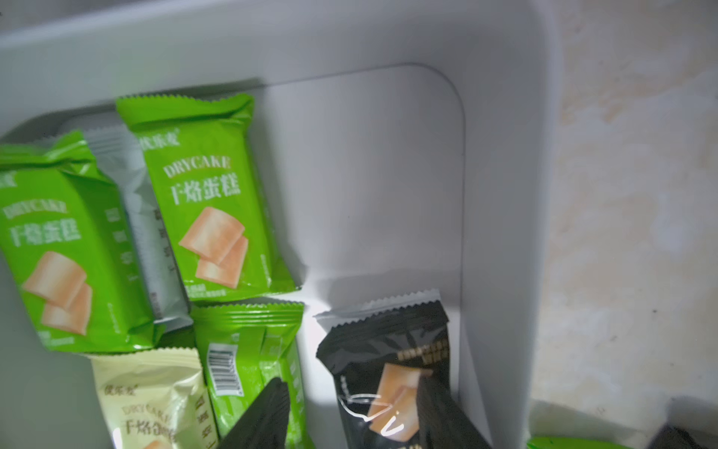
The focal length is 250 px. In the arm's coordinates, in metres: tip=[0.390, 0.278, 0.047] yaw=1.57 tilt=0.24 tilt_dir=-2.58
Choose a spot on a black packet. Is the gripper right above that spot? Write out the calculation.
Black packet: pixel (380, 353)
Where the gripper would land: (355, 377)
Offset right in the image ≈ 0.009 m
Offset up in the image ≈ 0.011 m
Image right, in the arm's axes = (cos(yaw), sin(yaw)) = (cos(1.57), sin(1.57)) = (0.001, 1.000)
Image up, in the arm's axes = (-sin(yaw), cos(yaw)) = (-1.000, 0.001)
Move = offset right * image right + offset up * image up = 0.009 * (0.001, 1.000) + 0.011 * (-1.000, 0.001) = (-0.011, 0.009) m
Target = tip + move = (0.390, 0.278) + (-0.011, 0.009) = (0.379, 0.287) m
Distance to move = sqrt((-0.011)^2 + 0.009^2) = 0.014 m
Lined up (within 0.02 m)? 0.014 < 0.02, so yes
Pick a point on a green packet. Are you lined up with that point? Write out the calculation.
Green packet: pixel (190, 133)
Where the gripper would land: (355, 377)
Offset right in the image ≈ -0.059 m
Offset up in the image ≈ 0.082 m
Image right, in the arm's axes = (cos(yaw), sin(yaw)) = (cos(1.57), sin(1.57)) = (0.001, 1.000)
Image up, in the arm's axes = (-sin(yaw), cos(yaw)) = (-1.000, 0.001)
Move = offset right * image right + offset up * image up = -0.059 * (0.001, 1.000) + 0.082 * (-1.000, 0.001) = (-0.082, -0.059) m
Target = tip + move = (0.390, 0.278) + (-0.082, -0.059) = (0.308, 0.219) m
Distance to move = sqrt((-0.082)^2 + (-0.059)^2) = 0.101 m
Lined up (within 0.02 m)? 0.101 >= 0.02, so no
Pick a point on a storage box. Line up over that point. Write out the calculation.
Storage box: pixel (407, 94)
Where the gripper would land: (355, 377)
Offset right in the image ≈ 0.015 m
Offset up in the image ≈ 0.097 m
Image right, in the arm's axes = (cos(yaw), sin(yaw)) = (cos(1.57), sin(1.57)) = (0.001, 1.000)
Image up, in the arm's axes = (-sin(yaw), cos(yaw)) = (-1.000, 0.001)
Move = offset right * image right + offset up * image up = 0.015 * (0.001, 1.000) + 0.097 * (-1.000, 0.001) = (-0.097, 0.015) m
Target = tip + move = (0.390, 0.278) + (-0.097, 0.015) = (0.293, 0.293) m
Distance to move = sqrt((-0.097)^2 + 0.015^2) = 0.098 m
Lined up already (within 0.02 m)? 0.098 >= 0.02, so no
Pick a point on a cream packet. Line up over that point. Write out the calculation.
Cream packet: pixel (150, 387)
Where the gripper would land: (355, 377)
Offset right in the image ≈ -0.088 m
Offset up in the image ≈ -0.013 m
Image right, in the arm's axes = (cos(yaw), sin(yaw)) = (cos(1.57), sin(1.57)) = (0.001, 1.000)
Image up, in the arm's axes = (-sin(yaw), cos(yaw)) = (-1.000, 0.001)
Move = offset right * image right + offset up * image up = -0.088 * (0.001, 1.000) + (-0.013) * (-1.000, 0.001) = (0.013, -0.088) m
Target = tip + move = (0.390, 0.278) + (0.013, -0.088) = (0.403, 0.190) m
Distance to move = sqrt(0.013^2 + (-0.088)^2) = 0.089 m
Lined up already (within 0.02 m)? 0.089 >= 0.02, so no
